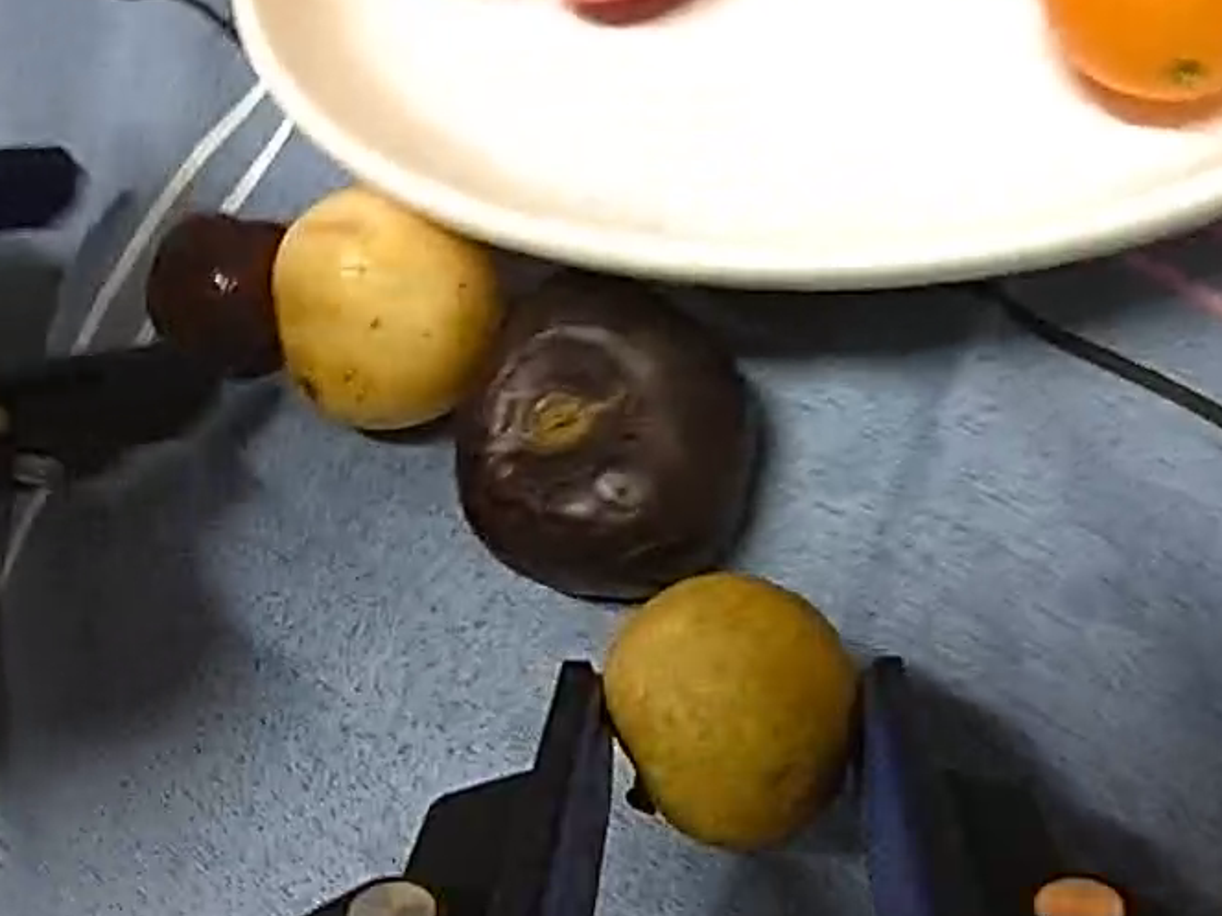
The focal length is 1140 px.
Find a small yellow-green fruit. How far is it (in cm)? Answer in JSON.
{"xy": [732, 732], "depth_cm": 10.9}
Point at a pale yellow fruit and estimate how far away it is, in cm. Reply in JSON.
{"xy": [382, 308], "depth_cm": 16.2}
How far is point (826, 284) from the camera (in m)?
0.14
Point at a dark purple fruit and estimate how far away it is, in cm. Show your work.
Location: (603, 437)
Endpoints: (544, 585), (678, 308)
Size in the image = sqrt((678 - 544)^2 + (585 - 308)^2) = 308 px
Physical size ≈ 4.4 cm
Depth = focal length * physical size / size in the image = 1140 * 4.4 / 308 = 16.3 cm
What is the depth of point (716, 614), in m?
0.12
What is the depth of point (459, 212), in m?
0.15
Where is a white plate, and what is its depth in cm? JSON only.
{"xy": [867, 166], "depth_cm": 17.9}
